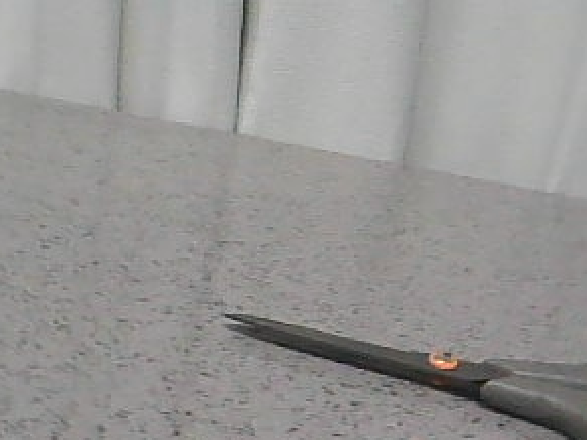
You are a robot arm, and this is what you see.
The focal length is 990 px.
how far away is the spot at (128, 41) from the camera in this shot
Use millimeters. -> 608 millimeters or so.
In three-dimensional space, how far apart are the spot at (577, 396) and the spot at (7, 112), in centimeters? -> Approximately 36.9 centimeters.
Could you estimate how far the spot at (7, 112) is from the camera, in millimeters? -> Maybe 575 millimeters.
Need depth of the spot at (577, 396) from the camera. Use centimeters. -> 33.9 centimeters or so.
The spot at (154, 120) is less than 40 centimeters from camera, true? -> no
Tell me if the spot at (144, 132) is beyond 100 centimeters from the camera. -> no
